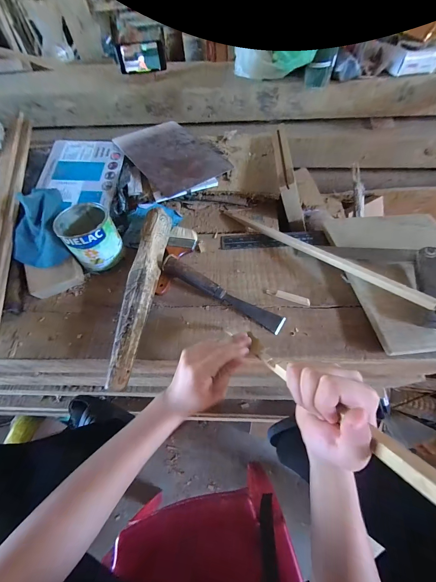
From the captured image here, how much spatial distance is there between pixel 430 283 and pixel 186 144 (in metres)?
0.639

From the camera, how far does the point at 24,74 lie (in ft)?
3.308

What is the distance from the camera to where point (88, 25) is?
1.347 meters

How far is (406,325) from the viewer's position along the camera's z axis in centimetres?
38.7

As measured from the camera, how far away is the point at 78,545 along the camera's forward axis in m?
0.258

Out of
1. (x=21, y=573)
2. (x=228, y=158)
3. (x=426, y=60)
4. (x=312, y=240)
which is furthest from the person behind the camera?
(x=426, y=60)

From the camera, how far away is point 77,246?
445 mm

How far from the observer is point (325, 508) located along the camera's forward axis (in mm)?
241

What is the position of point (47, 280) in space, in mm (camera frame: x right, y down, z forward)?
(-334, -20, 474)

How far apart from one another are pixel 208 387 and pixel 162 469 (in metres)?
0.747

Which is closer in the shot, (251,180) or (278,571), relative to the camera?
(278,571)

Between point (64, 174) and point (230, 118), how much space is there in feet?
1.989

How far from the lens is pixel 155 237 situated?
499mm

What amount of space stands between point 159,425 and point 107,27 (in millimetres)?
2177

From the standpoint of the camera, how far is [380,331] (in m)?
0.399

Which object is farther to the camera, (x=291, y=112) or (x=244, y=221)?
(x=291, y=112)

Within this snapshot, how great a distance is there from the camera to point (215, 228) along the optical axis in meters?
0.603

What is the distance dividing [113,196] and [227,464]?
91.6cm

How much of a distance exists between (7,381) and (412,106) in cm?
143.3

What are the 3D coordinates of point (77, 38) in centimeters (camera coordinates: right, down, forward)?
(-79.5, -142.6, 136.4)

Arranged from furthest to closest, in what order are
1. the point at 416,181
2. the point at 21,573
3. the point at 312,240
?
1. the point at 416,181
2. the point at 312,240
3. the point at 21,573

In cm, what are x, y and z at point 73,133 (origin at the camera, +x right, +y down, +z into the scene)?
(-58.5, -63.7, 97.6)
